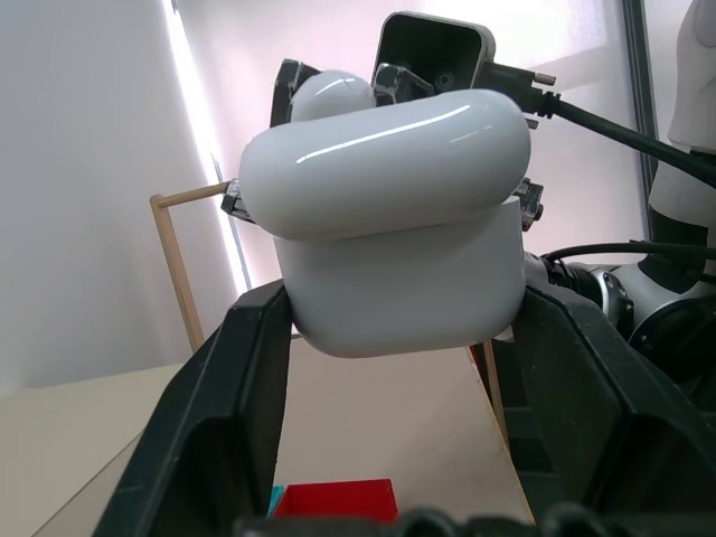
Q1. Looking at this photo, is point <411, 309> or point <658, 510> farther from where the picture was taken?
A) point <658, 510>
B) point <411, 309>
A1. B)

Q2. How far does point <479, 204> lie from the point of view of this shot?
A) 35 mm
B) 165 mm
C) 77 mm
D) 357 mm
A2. C)

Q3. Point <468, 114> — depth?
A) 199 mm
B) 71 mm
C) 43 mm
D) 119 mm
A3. B)

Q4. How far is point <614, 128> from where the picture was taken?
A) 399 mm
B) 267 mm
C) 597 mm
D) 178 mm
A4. D)

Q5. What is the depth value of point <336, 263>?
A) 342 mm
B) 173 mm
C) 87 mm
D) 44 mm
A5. C)

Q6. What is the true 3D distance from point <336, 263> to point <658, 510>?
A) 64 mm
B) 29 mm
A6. A)

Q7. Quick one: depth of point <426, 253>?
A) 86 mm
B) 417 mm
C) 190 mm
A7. A)

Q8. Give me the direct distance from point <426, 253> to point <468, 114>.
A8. 27 mm

